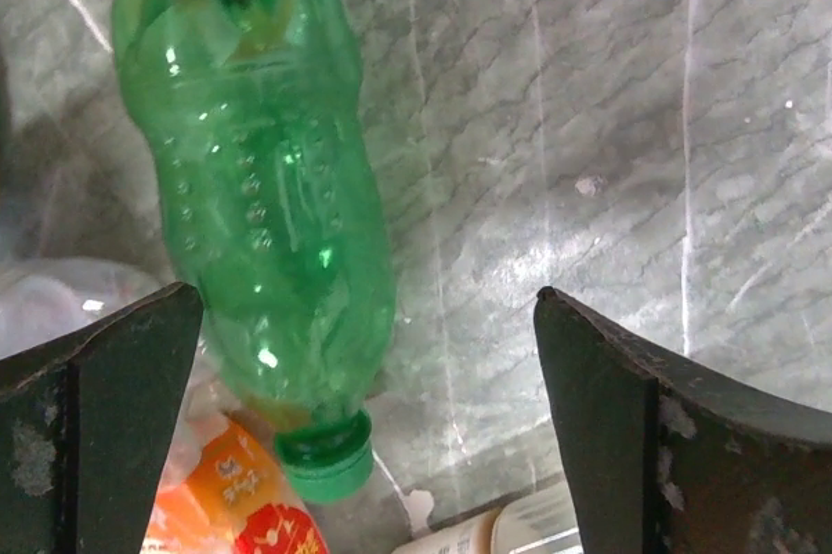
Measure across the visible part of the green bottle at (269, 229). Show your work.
Physical size ≈ 5.7 cm
Edges: (172, 258), (380, 198)
Apparent size = √((380 − 172)² + (258 − 198)²) = 216 px
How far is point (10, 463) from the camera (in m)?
0.076
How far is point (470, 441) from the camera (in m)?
0.223
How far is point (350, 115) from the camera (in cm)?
15.5
